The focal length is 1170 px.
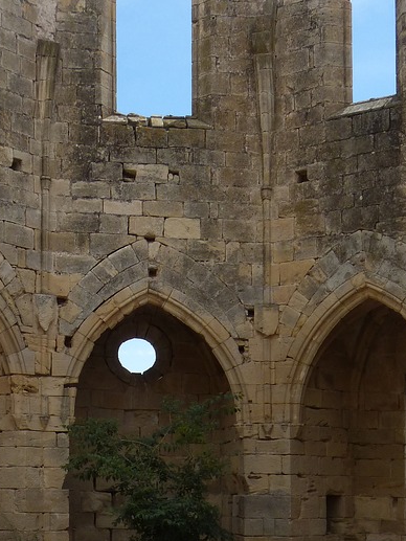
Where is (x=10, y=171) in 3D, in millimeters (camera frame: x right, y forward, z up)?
(-2206, 13395, 1141)

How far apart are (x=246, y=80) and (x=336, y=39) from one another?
1212mm

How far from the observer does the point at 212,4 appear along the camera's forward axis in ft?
47.9

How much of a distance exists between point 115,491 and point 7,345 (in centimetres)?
239

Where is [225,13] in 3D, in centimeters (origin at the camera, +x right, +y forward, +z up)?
(27, 1461, 318)

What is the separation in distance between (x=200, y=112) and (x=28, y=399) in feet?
13.6

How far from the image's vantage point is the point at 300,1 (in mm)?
14301

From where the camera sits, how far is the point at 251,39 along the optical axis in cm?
1452

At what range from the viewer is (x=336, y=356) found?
47.5 feet

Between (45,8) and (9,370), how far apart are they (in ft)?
14.4

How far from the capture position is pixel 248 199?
1428cm

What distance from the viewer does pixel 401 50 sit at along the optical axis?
13.3m

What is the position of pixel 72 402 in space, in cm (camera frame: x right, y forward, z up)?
(-150, 1337, -151)

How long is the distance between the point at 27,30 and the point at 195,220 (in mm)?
2991

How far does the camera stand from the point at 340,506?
47.1 ft

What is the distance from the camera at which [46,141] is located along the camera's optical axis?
45.4 feet

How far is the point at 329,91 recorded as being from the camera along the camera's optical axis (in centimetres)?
1389

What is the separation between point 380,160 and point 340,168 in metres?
0.52
